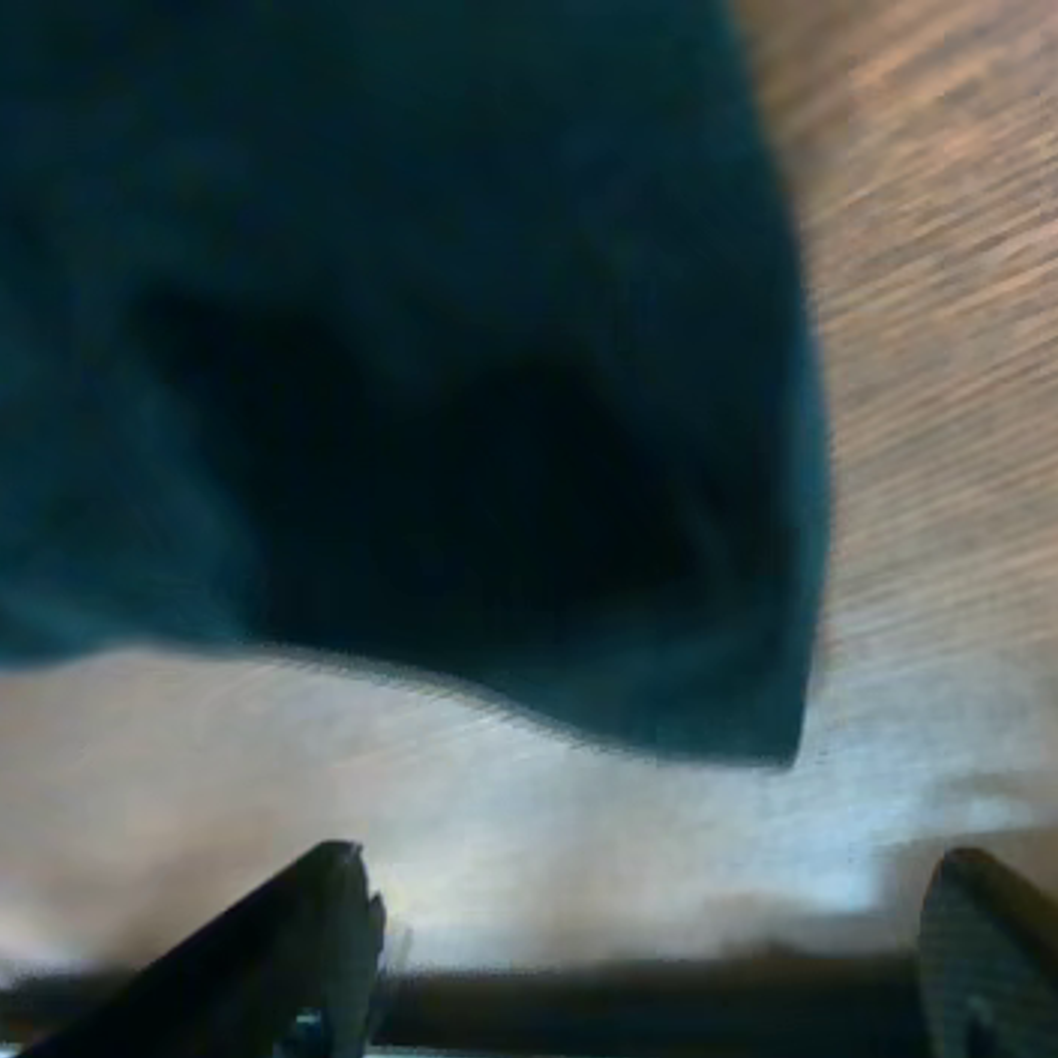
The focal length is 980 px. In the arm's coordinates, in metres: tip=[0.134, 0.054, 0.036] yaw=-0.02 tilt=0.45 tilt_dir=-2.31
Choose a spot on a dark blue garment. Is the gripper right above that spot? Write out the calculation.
Dark blue garment: pixel (253, 328)
Spot straight below the gripper: (743, 608)
Offset right in the picture ≈ -0.063 m
Offset up in the picture ≈ 0.029 m
Picture right, in the arm's axes = (cos(yaw), sin(yaw)) = (cos(-0.02), sin(-0.02)) = (1.000, -0.020)
Picture up, in the arm's axes = (-sin(yaw), cos(yaw)) = (0.020, 1.000)
Move = offset right * picture right + offset up * picture up = -0.063 * (1.000, -0.020) + 0.029 * (0.020, 1.000) = (-0.062, 0.030) m
Target = tip + move = (0.134, 0.054) + (-0.062, 0.030) = (0.072, 0.084) m
Length of the move = sqrt((-0.062)^2 + 0.030^2) = 0.069 m
Lined up (within 0.02 m)? 0.069 >= 0.02, so no
